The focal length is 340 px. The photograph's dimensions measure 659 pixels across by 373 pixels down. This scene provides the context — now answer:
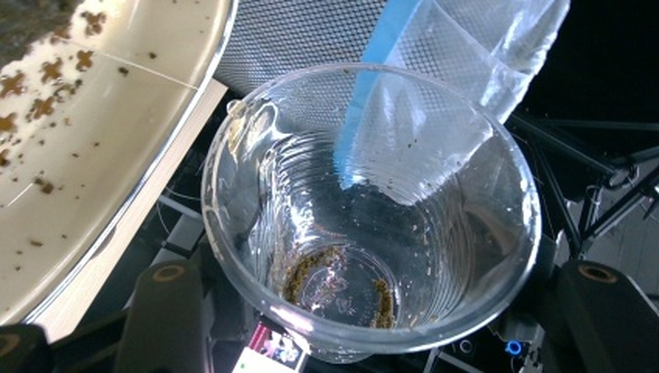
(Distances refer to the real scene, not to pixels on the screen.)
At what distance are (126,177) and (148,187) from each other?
340 millimetres

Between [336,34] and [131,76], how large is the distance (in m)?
0.156

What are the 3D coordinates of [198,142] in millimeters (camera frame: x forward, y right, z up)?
(494, -191, 64)

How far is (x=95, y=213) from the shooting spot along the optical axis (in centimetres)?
11.1

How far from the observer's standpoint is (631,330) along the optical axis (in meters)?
0.054

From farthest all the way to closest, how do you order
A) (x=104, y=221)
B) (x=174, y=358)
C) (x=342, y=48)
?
(x=342, y=48) > (x=104, y=221) > (x=174, y=358)

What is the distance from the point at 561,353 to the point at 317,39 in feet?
0.754

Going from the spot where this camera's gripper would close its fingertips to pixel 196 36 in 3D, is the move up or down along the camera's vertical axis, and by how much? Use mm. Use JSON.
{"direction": "up", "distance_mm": 59}

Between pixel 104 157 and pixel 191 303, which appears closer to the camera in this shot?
pixel 191 303

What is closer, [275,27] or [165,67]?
[165,67]

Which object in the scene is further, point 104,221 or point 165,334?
point 104,221

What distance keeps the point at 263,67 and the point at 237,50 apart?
0.025 metres

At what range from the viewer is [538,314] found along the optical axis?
7.3 cm

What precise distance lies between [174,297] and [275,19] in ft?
0.753

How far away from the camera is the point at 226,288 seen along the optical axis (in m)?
0.074

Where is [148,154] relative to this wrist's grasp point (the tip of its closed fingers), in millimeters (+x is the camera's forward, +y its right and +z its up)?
(6, -72, 18)

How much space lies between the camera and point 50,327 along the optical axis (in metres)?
0.382

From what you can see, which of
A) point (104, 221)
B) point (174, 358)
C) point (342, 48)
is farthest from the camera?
point (342, 48)

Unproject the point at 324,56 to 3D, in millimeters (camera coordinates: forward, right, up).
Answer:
(248, -4, 95)

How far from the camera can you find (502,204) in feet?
0.279

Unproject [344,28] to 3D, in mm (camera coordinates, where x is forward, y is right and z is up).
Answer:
(231, 11, 108)

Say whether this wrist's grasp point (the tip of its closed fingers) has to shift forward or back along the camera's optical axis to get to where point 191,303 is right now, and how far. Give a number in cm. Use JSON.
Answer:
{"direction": "back", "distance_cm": 5.3}

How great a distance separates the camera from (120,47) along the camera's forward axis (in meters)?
0.111

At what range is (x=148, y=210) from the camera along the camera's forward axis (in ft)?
1.485

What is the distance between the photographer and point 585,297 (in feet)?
0.199

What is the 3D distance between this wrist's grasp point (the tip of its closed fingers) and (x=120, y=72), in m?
0.092

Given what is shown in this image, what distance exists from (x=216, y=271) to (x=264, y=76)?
0.789 feet
